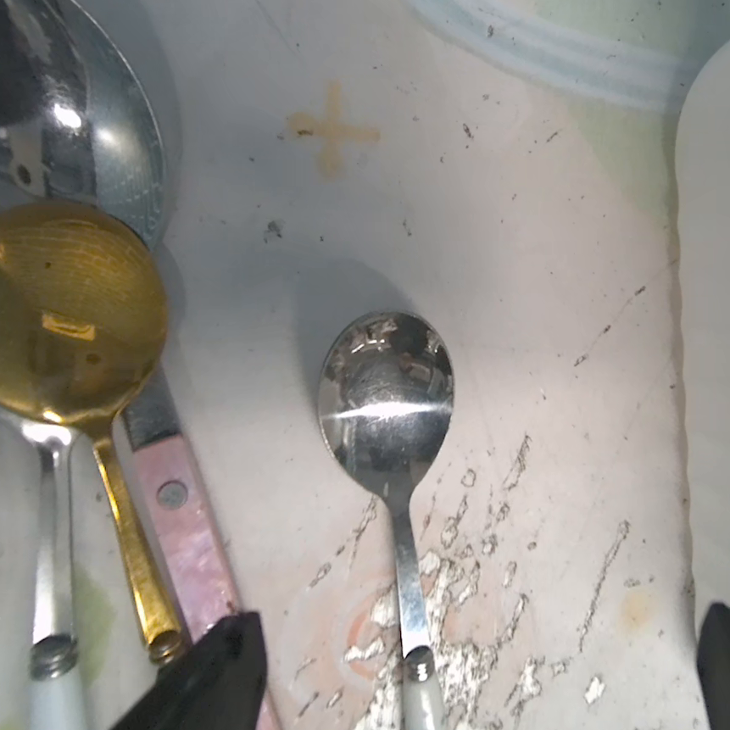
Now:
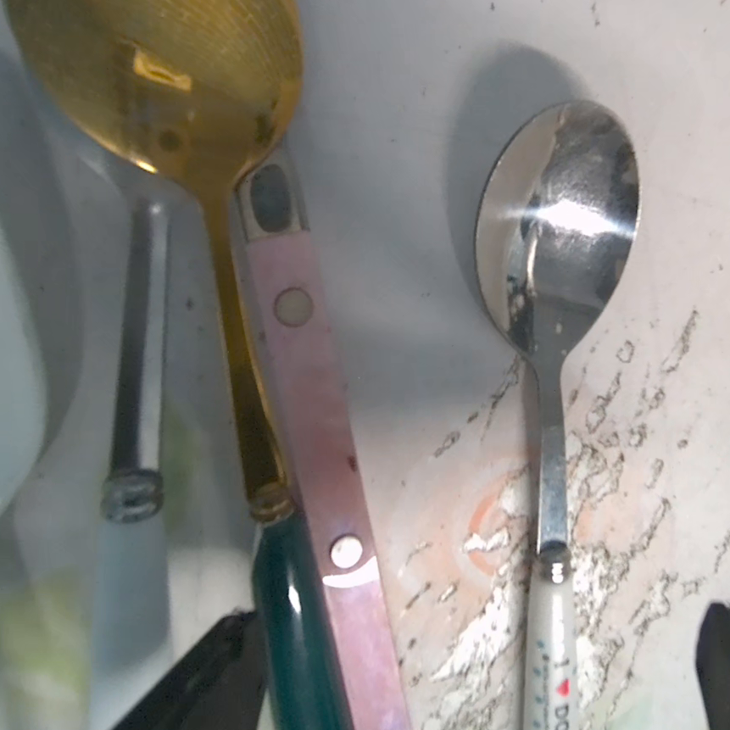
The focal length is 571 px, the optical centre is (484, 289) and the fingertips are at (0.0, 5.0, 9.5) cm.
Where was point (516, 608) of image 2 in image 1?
[397, 705]
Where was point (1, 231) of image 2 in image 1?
out of view
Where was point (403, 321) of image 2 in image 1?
[272, 483]
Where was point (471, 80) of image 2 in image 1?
[311, 294]
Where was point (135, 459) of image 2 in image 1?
[52, 629]
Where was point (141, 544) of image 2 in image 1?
[62, 694]
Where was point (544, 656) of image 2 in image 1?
out of view
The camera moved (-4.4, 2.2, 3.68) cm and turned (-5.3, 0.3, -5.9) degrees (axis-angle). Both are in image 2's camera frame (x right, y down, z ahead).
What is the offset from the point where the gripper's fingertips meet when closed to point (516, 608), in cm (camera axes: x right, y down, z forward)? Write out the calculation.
Match in image 1: (397, 705)
Lens distortion: small
Without the rotation = (397, 705) rotated by (5.3, -0.3, 5.9) degrees = (362, 619)
Parallax in x = 362 - 516 = -154 px
Pixels from centre = 362 - 484 = -122 px
Depth = (focal length * move right - pixels from centre * move ahead) / parallax = (571 * (-4.4) - (-122) * 3.68) / (-154) = (-2512.4 - (-448.96)) / (-154) = -2063.44 / (-154) = 13.4 cm
Right of the camera: about 0.8 cm
Down from the camera: about 7.0 cm
Offset = (right, down, depth) - fingertips = (0.8, 7.0, 13.4) - (0.0, 5.0, 9.5) = (0.8, 2.0, 3.9) cm
Between the fingers? no
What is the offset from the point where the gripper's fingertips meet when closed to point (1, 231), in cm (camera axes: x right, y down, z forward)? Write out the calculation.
Match in image 1: out of view, so can't triangulate
Estimated depth: about 8.4 cm
Right of the camera = (x - centre x) * depth / focal length = (1 - 484) * 8.4 / 571 = -7.1 cm
Down from the camera = (y - centre y) * depth / focal length = (231 - 289) * 8.4 / 571 = -0.9 cm
Offset = (right, down, depth) - fingertips = (-7.1, -0.9, 8.4) - (0.0, 5.0, 9.5) = (-7.1, -5.9, -1.1) cm
Between the fingers? no
